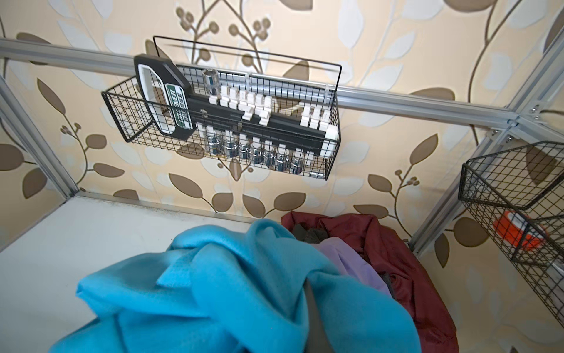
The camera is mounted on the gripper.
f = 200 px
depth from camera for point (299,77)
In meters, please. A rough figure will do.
0.41 m.
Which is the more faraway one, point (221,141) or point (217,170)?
Point (217,170).
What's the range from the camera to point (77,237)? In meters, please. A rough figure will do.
0.56 m.
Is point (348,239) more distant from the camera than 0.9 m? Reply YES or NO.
NO.
